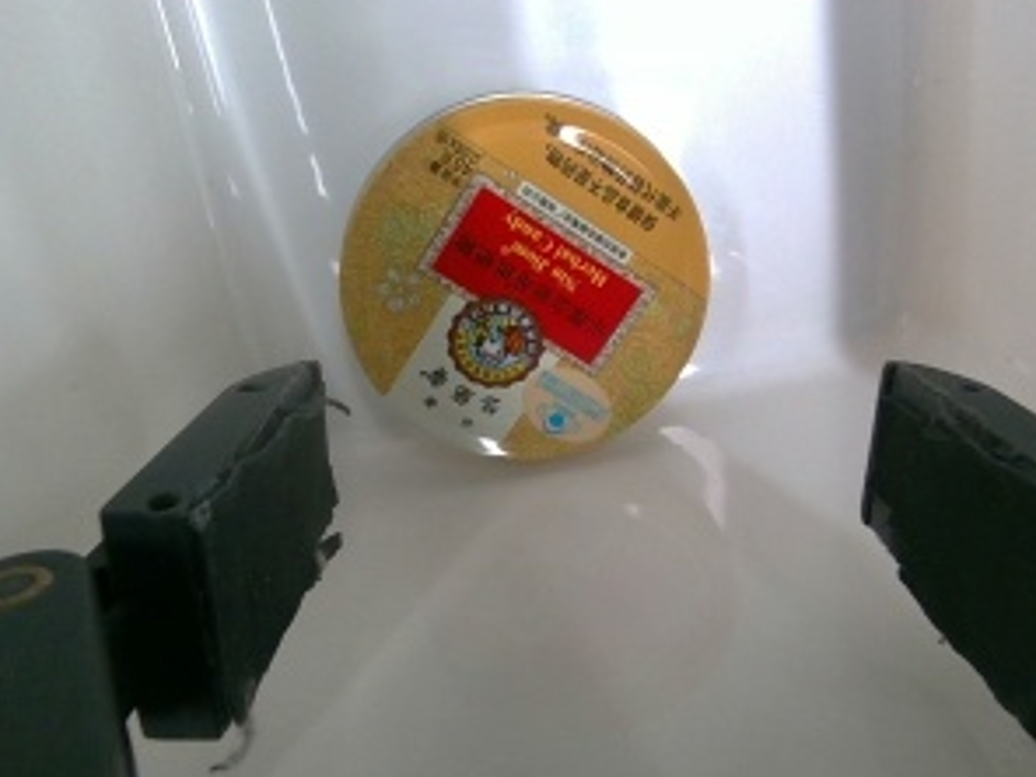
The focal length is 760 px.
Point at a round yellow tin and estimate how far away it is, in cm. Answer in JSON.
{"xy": [523, 271], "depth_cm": 14.0}
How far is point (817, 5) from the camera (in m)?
0.155
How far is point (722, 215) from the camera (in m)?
0.167
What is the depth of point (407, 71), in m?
0.152
